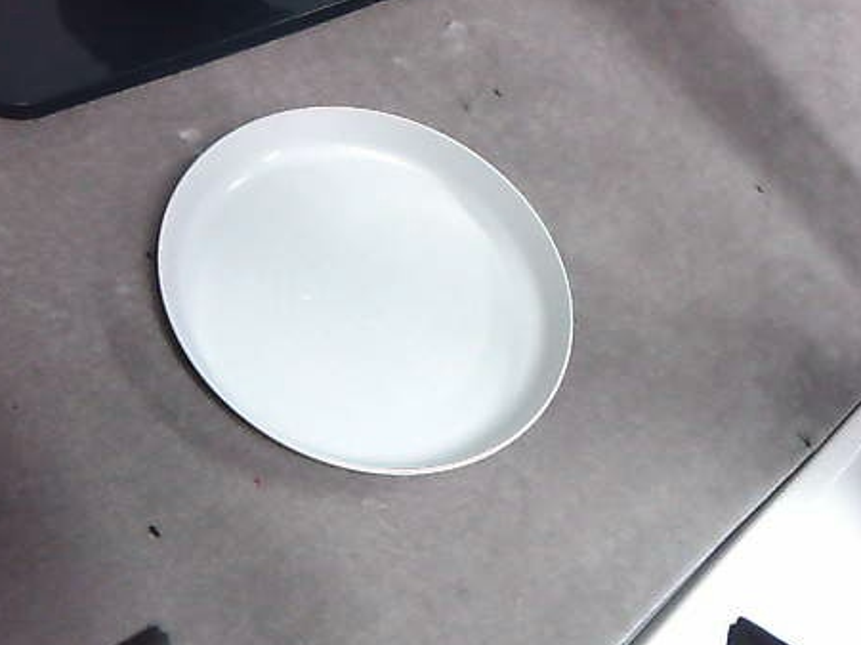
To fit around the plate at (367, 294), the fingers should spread 18.6 cm.
